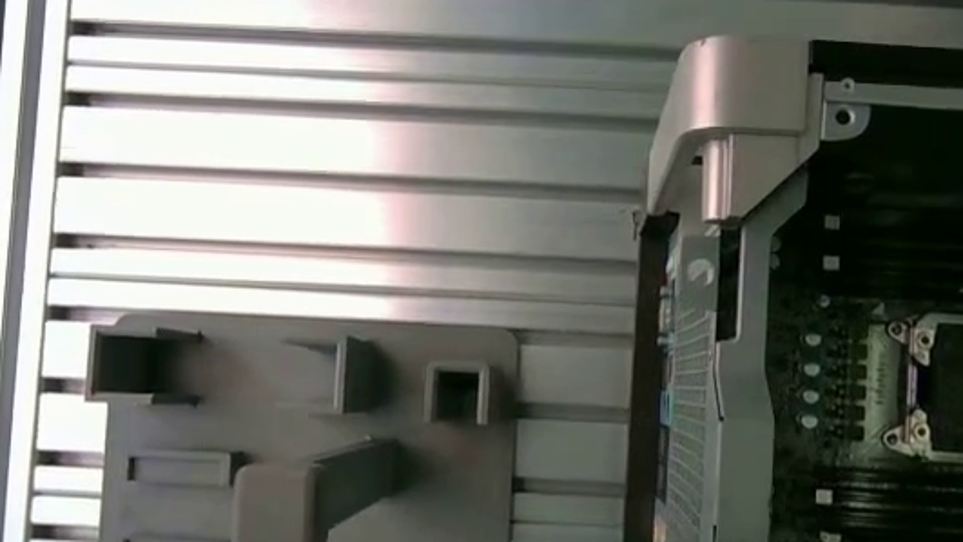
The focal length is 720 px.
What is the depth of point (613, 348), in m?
0.390
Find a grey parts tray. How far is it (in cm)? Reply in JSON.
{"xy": [309, 488], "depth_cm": 24.2}
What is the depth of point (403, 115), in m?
0.396
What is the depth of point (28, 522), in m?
0.389
